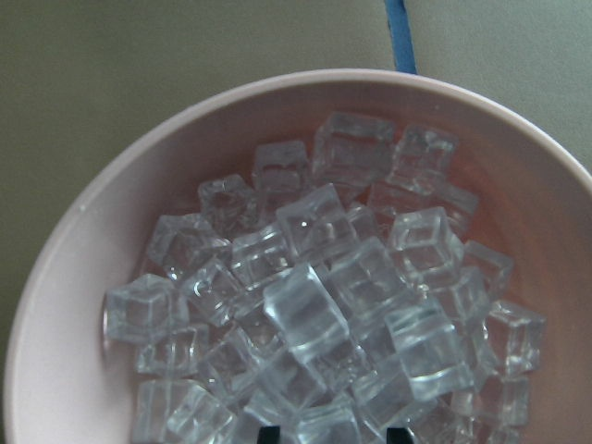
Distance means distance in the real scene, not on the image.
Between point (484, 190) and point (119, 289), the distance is 14.6 cm.
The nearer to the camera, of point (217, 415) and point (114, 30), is point (217, 415).
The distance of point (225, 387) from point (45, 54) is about 17.8 cm.
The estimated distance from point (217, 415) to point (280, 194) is 9.1 cm.
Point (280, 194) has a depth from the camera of 17.0 cm.
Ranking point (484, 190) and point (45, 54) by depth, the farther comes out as point (45, 54).
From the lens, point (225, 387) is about 17.4 cm away.
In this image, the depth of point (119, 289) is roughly 16.1 cm.
